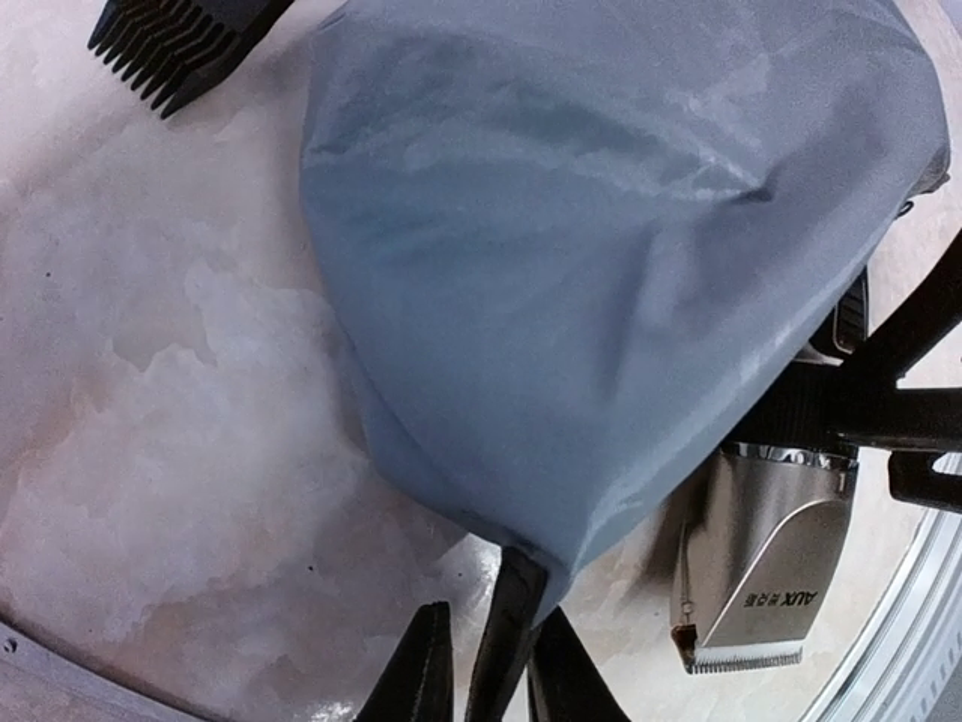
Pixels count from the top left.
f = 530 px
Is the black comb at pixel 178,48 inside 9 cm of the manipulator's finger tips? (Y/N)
N

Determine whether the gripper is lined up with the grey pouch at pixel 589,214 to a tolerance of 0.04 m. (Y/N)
N

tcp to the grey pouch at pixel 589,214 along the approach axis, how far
49 mm

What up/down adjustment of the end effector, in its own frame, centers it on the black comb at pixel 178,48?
112 mm up

